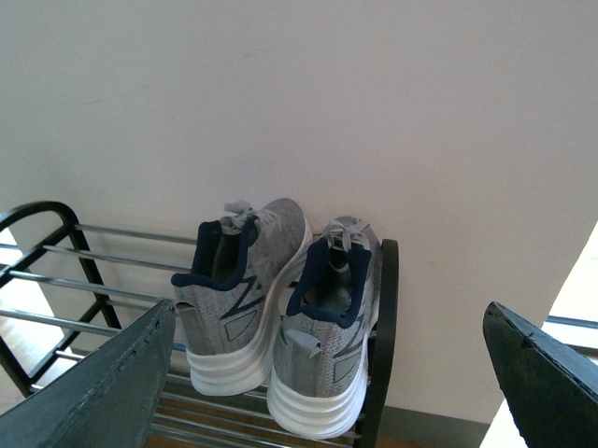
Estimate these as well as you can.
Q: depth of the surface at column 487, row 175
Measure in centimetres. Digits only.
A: 46.5
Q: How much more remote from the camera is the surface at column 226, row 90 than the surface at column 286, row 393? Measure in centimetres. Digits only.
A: 16.6
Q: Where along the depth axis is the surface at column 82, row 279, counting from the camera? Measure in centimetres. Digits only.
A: 70.6
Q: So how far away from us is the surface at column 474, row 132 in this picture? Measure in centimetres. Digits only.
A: 44.2
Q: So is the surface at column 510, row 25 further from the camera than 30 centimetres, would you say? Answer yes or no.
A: Yes
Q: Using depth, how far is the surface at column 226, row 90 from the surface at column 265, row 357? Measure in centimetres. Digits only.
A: 33.1
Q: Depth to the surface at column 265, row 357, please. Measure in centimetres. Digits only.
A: 33.3
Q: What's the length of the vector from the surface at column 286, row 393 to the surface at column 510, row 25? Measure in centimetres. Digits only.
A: 42.2
